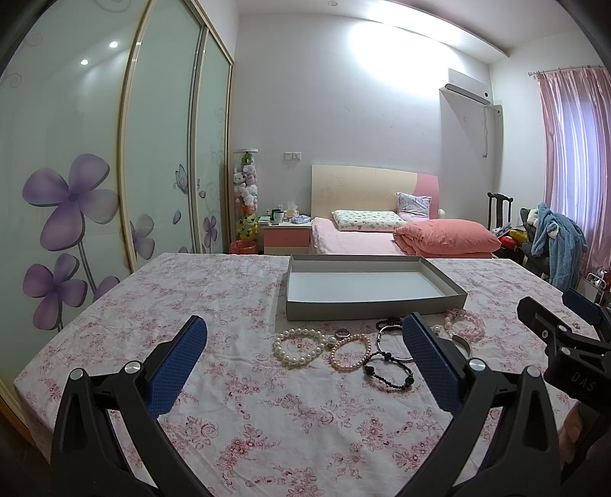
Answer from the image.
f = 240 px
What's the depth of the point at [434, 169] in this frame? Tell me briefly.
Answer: 238.4 centimeters or so.
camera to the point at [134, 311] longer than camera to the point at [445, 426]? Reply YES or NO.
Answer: YES.
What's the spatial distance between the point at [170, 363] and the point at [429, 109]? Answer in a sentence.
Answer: That's roughly 310.2 centimeters.
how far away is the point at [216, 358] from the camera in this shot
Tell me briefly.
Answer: Looks like 26.1 centimeters.
